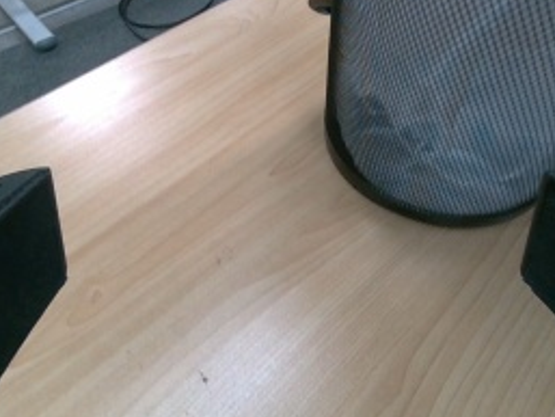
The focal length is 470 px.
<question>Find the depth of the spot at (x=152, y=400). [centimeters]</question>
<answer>I'd say 27.2 centimeters.</answer>
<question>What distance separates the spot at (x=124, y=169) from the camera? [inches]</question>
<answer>The camera is 14.6 inches from the spot at (x=124, y=169).</answer>
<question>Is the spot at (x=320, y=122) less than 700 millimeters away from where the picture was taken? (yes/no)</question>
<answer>yes</answer>
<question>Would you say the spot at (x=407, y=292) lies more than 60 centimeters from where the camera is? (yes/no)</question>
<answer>no</answer>
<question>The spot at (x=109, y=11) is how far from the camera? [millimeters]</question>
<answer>Approximately 1645 millimeters.</answer>
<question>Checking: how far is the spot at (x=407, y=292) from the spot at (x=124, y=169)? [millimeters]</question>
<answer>Looks like 233 millimeters.</answer>
